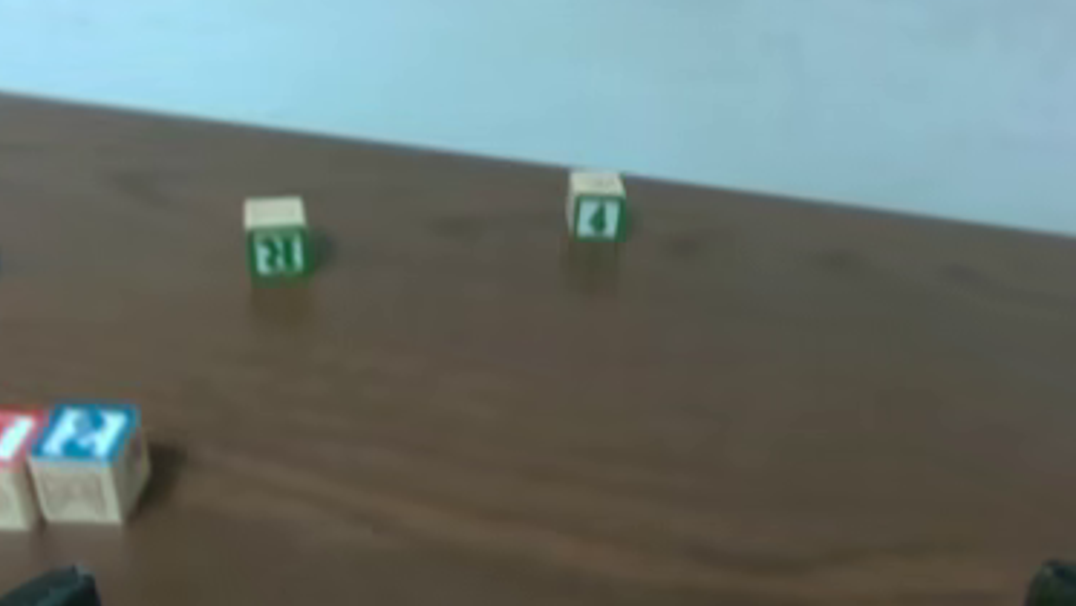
- Could you tell me the width of the block at (90, 471)? Say it as you would aloud.
- four centimetres
- Distance of the block at (90, 471) from the lens? Say it as you would aloud.
- thirty-two centimetres
